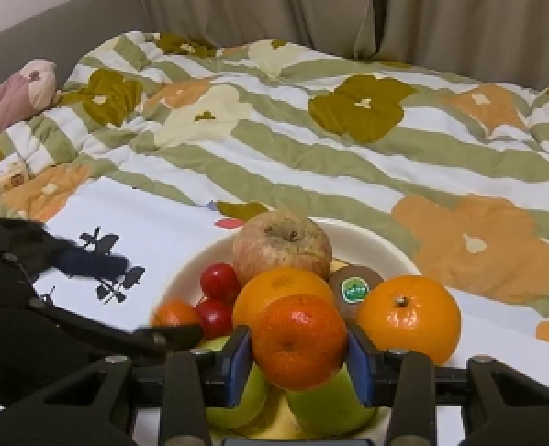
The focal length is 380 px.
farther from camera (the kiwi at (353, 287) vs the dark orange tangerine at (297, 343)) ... kiwi
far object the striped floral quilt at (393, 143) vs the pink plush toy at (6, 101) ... pink plush toy
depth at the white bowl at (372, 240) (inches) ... 11.6
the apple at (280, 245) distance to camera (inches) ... 10.1
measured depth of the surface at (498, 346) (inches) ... 9.5
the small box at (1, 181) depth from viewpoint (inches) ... 32.0
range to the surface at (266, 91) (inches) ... 40.0
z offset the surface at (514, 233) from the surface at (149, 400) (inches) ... 17.7
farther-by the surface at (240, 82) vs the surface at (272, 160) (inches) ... 10.0
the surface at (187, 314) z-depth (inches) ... 9.7
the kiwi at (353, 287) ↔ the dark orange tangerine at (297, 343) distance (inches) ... 5.3
